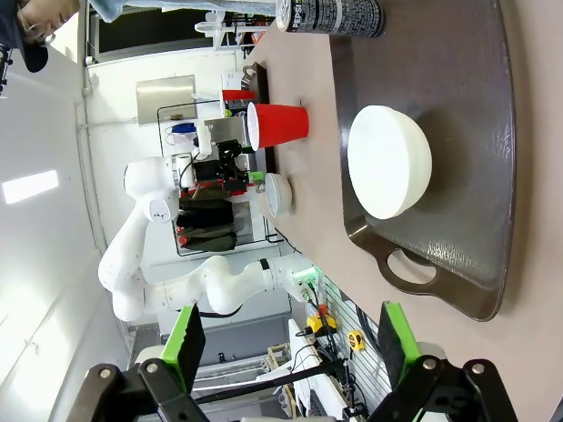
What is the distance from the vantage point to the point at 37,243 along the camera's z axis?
220.8cm

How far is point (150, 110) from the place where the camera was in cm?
369.3

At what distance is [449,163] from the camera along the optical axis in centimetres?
28.4

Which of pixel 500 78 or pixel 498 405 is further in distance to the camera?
pixel 500 78

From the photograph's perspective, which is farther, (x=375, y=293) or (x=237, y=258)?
(x=237, y=258)

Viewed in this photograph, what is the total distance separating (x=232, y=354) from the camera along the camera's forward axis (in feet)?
14.37

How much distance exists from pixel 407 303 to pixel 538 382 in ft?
0.70

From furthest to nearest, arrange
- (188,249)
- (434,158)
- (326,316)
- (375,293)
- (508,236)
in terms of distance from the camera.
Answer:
(188,249)
(326,316)
(375,293)
(434,158)
(508,236)

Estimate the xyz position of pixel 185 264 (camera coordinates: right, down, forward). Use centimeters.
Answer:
(-131.2, 72.0, 432.5)

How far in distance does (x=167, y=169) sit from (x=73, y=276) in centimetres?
280.9

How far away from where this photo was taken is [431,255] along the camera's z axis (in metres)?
0.33

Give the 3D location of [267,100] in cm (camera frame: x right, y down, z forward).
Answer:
(-3.9, -31.5, 90.5)

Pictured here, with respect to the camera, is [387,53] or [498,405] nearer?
[498,405]

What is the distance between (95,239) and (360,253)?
3.79 metres

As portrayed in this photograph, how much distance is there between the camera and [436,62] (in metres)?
0.27

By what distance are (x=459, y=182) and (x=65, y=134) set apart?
3621 mm

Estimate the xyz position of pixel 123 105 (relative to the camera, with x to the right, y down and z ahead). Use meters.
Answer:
(-1.929, -1.291, 3.577)

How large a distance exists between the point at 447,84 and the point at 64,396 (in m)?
3.14

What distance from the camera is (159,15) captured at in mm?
3488

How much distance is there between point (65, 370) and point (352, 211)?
2964 millimetres

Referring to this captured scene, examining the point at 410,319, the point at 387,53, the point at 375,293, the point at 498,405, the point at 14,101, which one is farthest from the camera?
the point at 14,101

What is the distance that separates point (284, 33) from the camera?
0.69m

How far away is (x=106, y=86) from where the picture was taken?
346.3 cm
